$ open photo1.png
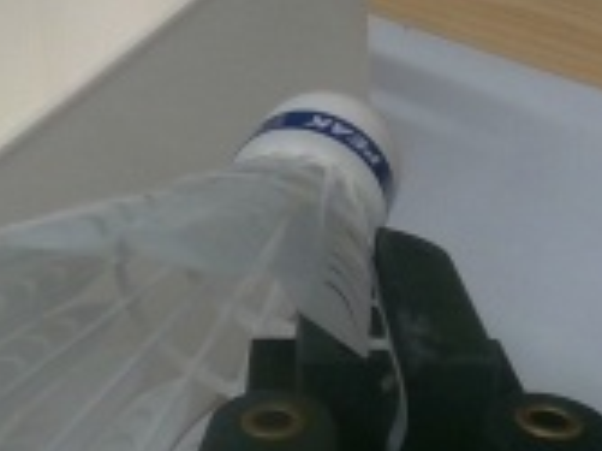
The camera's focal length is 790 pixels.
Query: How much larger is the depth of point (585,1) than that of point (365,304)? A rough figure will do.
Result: Approximately 32 cm
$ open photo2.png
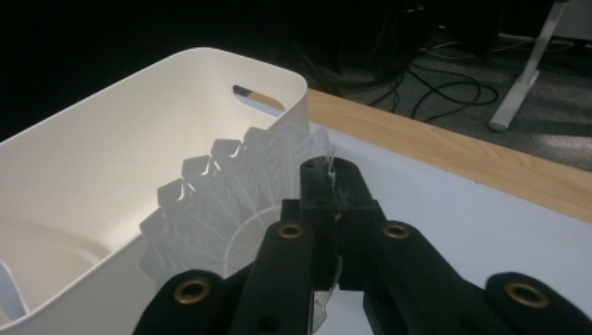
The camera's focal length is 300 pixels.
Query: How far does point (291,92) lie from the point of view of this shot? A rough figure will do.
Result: Approximately 28 cm
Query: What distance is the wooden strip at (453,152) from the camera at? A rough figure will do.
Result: Approximately 40 cm
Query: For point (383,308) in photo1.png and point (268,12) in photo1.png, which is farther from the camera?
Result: Point (268,12) in photo1.png
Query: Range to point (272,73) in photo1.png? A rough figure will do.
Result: Approximately 20 cm
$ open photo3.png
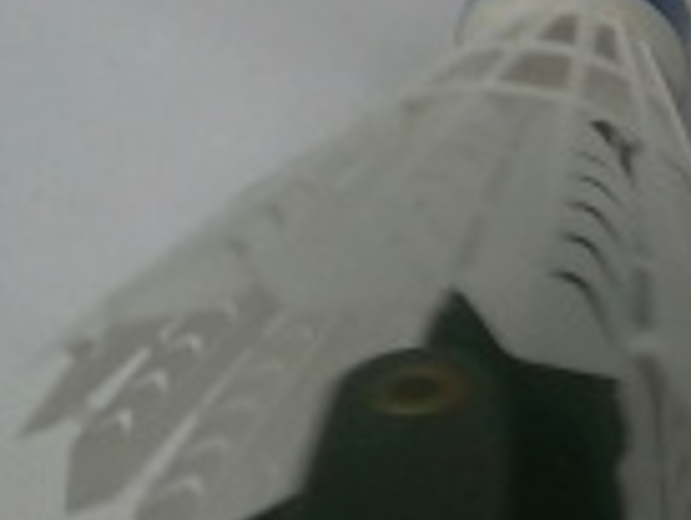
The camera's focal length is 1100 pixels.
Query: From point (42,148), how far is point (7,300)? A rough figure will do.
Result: Approximately 2 cm
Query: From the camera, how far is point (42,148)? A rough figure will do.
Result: Approximately 15 cm
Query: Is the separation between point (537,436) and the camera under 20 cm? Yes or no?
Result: Yes
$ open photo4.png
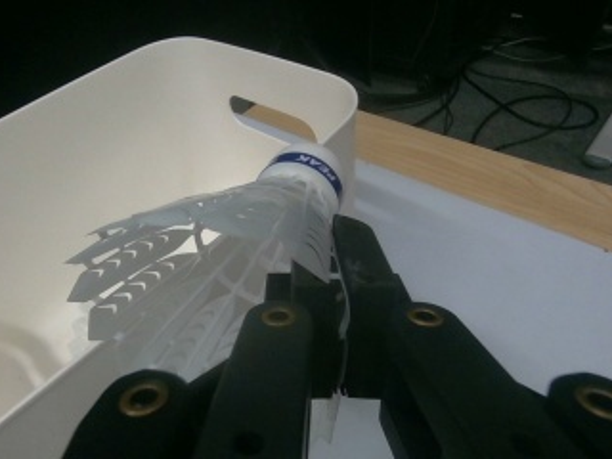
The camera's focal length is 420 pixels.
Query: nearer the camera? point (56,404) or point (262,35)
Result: Point (56,404)
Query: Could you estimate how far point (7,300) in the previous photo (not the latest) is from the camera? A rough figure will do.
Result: Approximately 14 cm
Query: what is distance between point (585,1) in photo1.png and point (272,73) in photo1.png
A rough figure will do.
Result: Approximately 28 cm
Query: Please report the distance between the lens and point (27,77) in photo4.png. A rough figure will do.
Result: Approximately 90 cm
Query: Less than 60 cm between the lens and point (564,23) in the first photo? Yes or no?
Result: Yes
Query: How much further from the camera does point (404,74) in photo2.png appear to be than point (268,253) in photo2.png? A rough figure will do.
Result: Approximately 156 cm
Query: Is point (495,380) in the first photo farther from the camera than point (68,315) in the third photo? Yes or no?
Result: No
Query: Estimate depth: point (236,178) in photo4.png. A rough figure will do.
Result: Approximately 35 cm
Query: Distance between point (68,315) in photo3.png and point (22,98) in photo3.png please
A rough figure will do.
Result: Approximately 3 cm
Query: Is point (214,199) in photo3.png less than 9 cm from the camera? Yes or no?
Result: No
